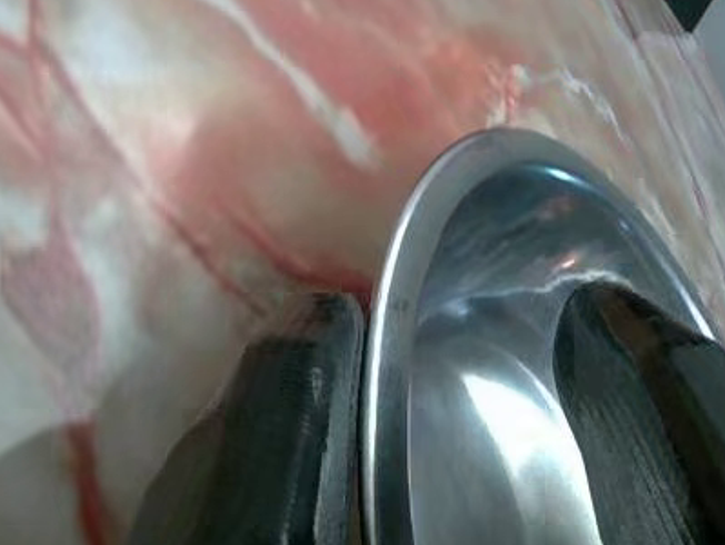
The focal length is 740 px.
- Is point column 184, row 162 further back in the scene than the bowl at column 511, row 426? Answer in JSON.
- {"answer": false}
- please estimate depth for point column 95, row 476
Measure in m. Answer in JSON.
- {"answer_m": 0.101}
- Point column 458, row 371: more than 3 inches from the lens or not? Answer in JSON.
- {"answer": true}
